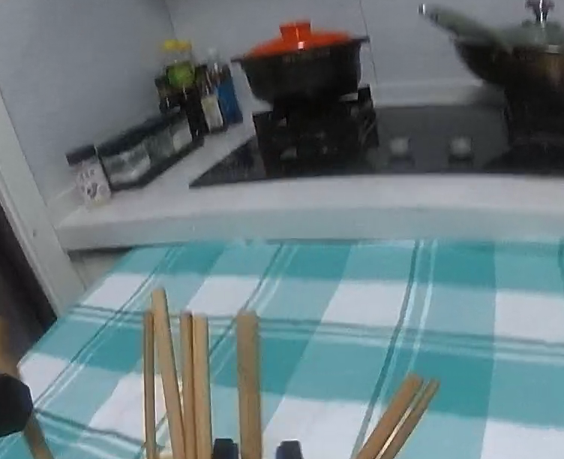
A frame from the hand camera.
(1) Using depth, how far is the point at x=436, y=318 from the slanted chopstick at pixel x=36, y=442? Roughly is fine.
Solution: 37 cm
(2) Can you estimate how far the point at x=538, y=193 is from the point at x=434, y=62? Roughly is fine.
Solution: 57 cm
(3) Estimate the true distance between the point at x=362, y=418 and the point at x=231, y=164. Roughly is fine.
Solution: 54 cm
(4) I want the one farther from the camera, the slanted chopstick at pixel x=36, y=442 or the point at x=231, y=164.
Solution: the point at x=231, y=164
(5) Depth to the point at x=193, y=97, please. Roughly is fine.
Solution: 103 cm
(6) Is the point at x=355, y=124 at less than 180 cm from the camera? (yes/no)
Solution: yes
